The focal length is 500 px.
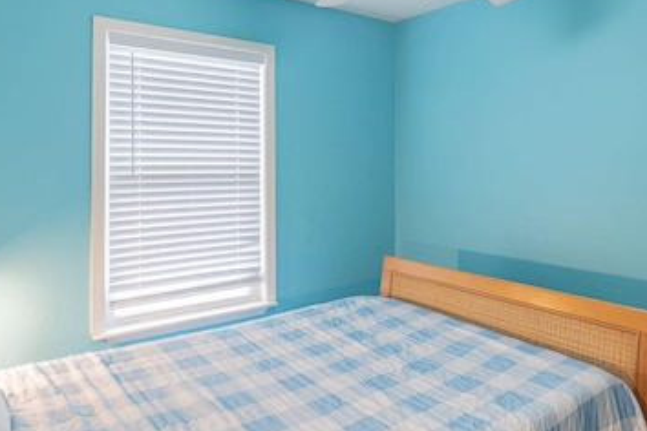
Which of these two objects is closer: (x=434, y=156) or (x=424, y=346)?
(x=424, y=346)

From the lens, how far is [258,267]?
328 centimetres

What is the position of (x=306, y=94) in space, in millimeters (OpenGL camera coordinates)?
(-95, 817, -3328)

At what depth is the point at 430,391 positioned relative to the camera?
1.74 meters

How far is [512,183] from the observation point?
2895 millimetres

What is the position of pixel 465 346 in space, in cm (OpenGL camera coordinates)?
(61, -55, -210)

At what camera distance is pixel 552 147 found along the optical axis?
8.61ft

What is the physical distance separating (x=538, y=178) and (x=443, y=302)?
3.00ft

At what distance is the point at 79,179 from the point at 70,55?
2.01ft

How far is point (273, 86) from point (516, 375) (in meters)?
2.23

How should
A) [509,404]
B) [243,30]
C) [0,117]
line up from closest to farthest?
[509,404], [0,117], [243,30]

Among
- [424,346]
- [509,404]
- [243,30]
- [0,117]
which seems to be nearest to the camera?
[509,404]

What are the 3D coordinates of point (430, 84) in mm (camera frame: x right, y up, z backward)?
(771, 937, -3412)

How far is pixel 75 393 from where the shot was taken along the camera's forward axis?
195 centimetres

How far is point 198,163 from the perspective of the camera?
306cm

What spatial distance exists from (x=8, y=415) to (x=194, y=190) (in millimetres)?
1525

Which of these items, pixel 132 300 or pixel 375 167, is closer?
pixel 132 300

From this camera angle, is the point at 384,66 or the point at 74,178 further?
the point at 384,66

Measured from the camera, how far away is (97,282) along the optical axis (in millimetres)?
2814

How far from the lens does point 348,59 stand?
3.48m

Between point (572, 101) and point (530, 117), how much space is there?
29cm

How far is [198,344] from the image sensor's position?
2.34m

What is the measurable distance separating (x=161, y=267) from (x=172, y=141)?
2.29 ft
